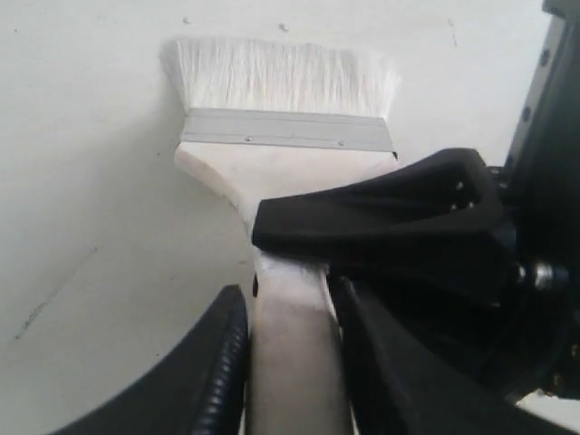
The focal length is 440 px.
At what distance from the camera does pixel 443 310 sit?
12.6 centimetres

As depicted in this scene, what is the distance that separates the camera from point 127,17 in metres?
0.21

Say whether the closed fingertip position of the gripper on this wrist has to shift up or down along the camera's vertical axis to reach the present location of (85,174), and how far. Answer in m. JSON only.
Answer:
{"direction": "up", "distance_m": 0.043}

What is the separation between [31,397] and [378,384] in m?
0.23

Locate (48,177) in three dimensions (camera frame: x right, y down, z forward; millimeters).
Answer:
(-117, -10, 220)

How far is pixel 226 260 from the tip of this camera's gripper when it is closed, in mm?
123

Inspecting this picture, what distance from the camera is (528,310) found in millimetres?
120

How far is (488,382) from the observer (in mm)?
129

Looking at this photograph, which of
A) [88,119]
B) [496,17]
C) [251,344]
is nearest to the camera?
[251,344]

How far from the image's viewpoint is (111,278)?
232mm

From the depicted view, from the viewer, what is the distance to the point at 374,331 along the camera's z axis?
8.9cm

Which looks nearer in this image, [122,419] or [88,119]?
[122,419]

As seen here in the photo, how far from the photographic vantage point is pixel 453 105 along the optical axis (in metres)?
0.24

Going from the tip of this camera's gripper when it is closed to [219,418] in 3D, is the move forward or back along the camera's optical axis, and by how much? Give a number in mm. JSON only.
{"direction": "back", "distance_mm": 42}

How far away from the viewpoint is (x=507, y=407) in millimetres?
63

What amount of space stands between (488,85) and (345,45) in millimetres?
83

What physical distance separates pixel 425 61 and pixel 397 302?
0.16 meters

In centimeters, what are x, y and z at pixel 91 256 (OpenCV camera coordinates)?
(-10.1, 3.0, 22.9)

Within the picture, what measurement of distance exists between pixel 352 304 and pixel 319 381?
0.02m

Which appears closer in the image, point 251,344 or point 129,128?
point 251,344

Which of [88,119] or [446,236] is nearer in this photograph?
[446,236]

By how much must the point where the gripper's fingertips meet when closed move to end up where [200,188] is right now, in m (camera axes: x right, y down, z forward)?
(-0.047, -0.037, 0.112)

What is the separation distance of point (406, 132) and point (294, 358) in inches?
6.86

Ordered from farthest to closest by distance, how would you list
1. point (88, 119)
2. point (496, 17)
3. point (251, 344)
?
point (496, 17)
point (88, 119)
point (251, 344)

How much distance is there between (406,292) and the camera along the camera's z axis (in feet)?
0.41

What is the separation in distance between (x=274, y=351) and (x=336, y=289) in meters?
0.03

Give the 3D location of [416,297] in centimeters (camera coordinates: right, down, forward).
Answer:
(3.6, 2.8, 12.5)
